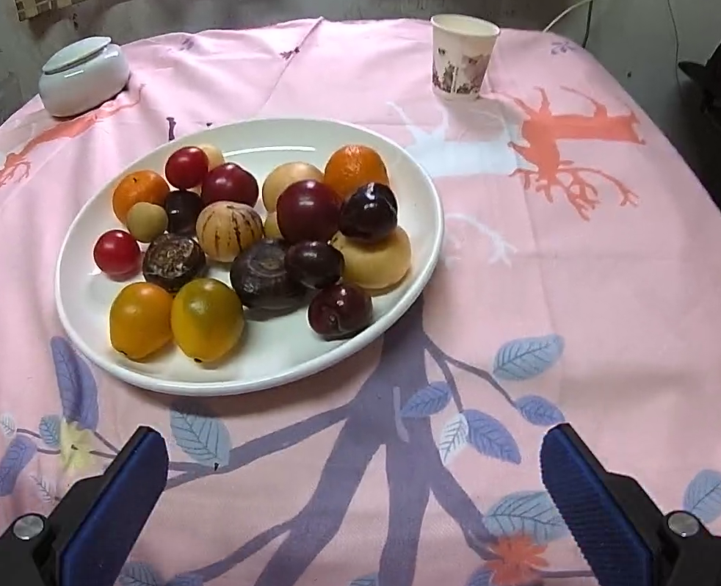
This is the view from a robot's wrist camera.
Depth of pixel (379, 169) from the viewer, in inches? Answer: It's 11.4 inches away.
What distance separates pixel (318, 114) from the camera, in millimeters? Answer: That's 430 millimeters.
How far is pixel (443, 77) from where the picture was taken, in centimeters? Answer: About 43.0 centimeters from the camera.
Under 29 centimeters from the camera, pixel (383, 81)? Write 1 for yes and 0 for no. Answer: 0
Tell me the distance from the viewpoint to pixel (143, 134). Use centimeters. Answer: Roughly 42.7 centimeters.
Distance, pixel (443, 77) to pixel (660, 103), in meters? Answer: About 1.044 meters apart.
